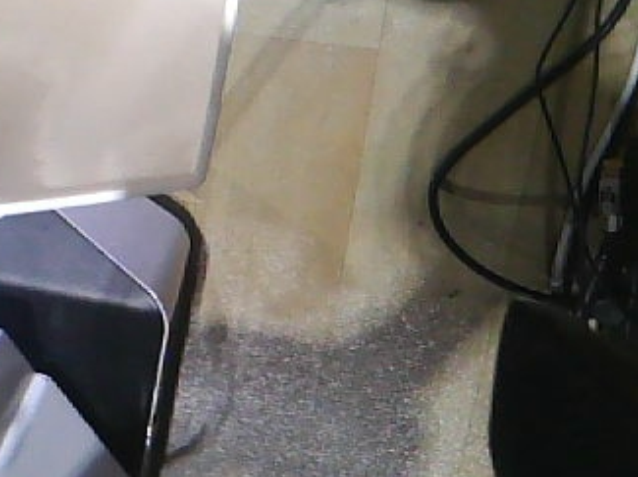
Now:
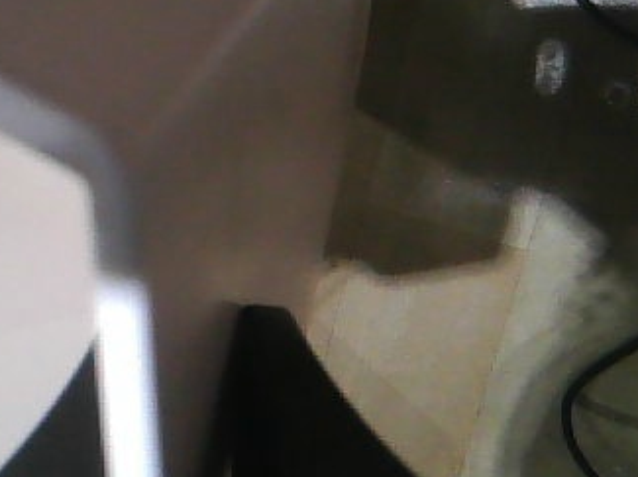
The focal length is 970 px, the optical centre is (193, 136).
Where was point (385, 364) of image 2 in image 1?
[257, 185]
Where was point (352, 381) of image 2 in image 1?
[228, 207]
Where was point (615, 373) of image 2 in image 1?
[476, 155]
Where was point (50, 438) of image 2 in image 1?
on the gripper
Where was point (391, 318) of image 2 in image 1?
[257, 140]
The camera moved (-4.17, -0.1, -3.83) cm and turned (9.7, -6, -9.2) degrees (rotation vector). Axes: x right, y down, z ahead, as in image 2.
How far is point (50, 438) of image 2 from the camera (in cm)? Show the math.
In image 1: it moves with the camera, so can't triangulate
Depth by eye ≈ 8.6 cm
